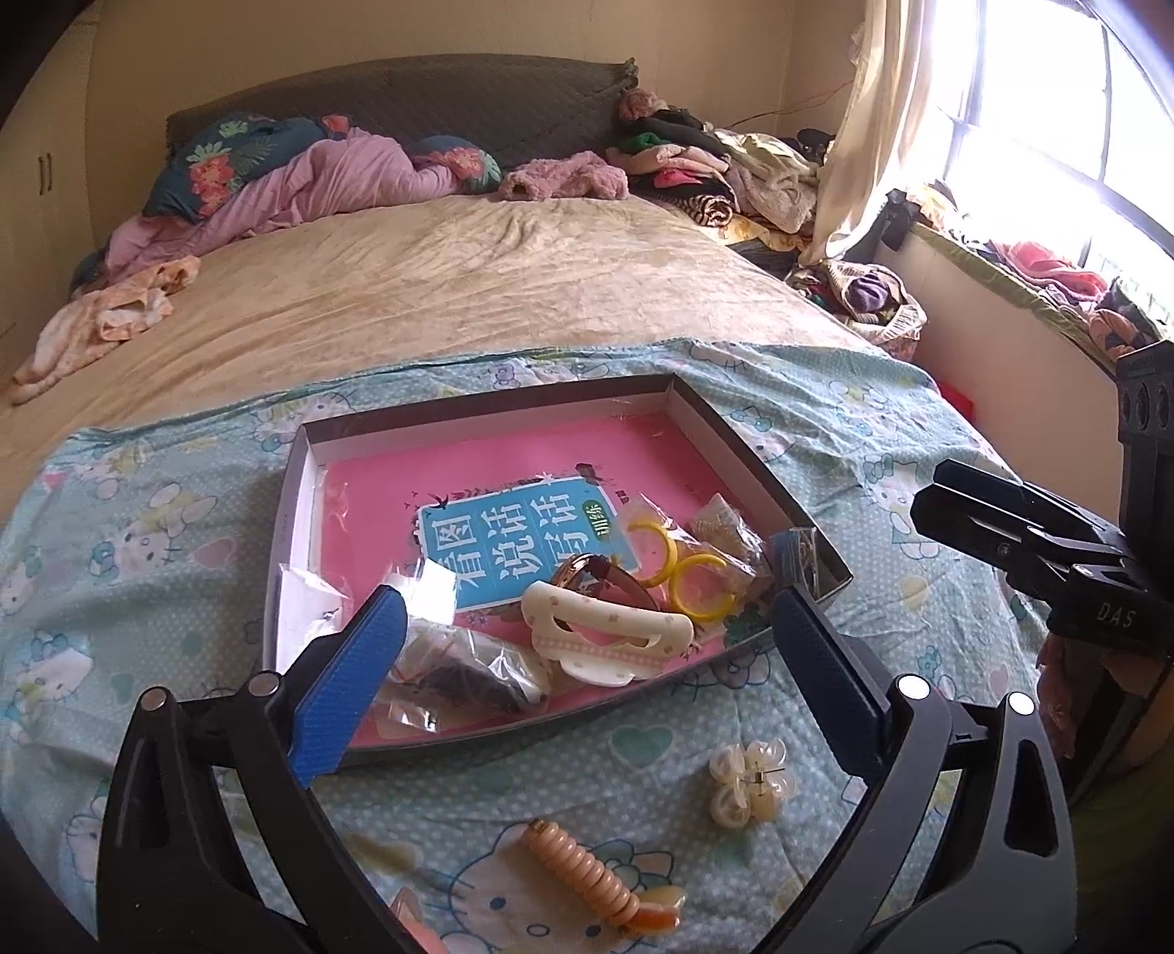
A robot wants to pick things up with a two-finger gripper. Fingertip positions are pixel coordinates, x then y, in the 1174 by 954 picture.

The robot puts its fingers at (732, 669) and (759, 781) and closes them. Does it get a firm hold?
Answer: No

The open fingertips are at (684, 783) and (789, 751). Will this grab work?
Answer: Yes

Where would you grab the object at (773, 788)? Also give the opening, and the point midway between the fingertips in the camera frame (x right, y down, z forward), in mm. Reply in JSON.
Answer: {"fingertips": [[689, 798], [789, 773]], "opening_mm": 55, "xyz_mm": [74, 151, 166]}

